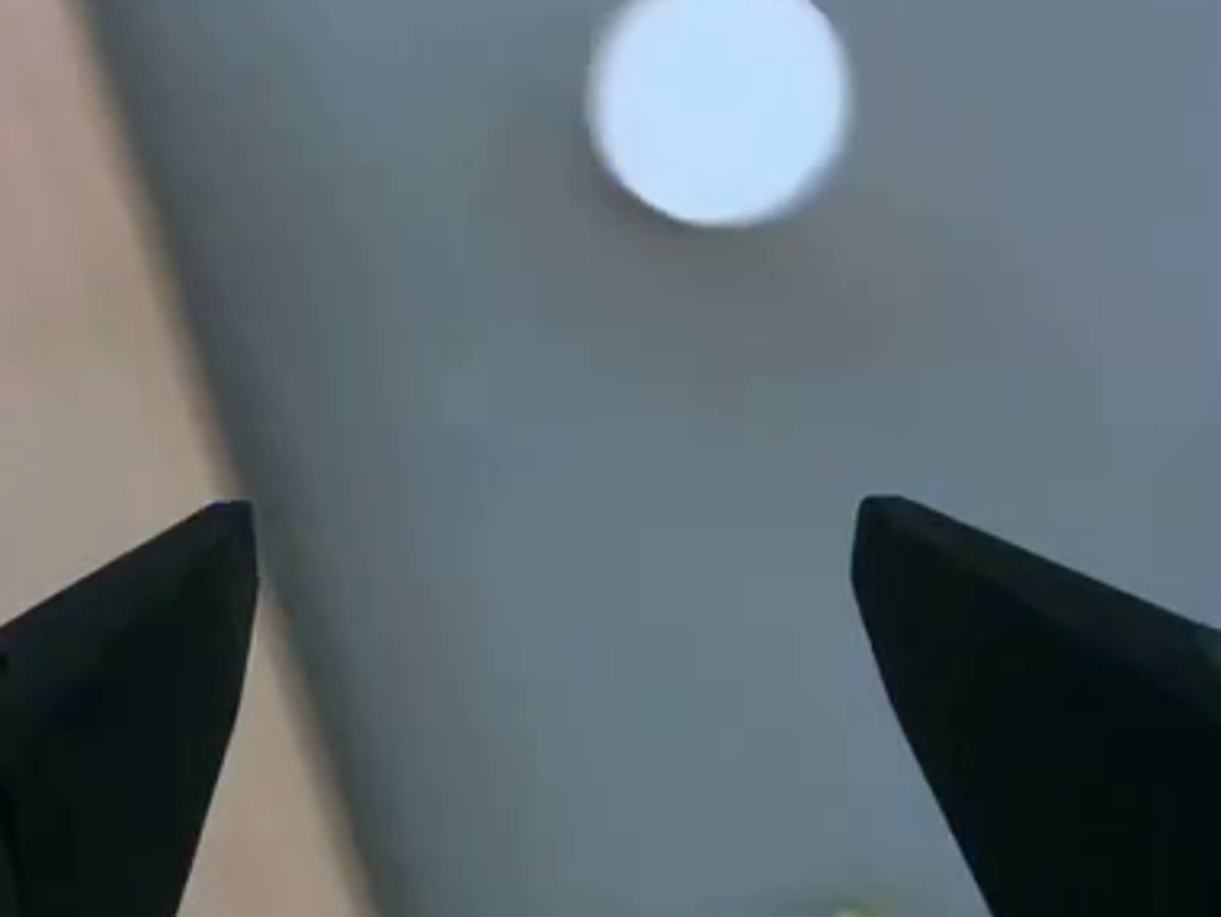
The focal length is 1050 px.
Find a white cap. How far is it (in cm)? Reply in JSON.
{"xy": [722, 94], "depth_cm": 18.4}
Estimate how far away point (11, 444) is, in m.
0.228
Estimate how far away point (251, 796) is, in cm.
23.3
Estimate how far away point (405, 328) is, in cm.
26.3
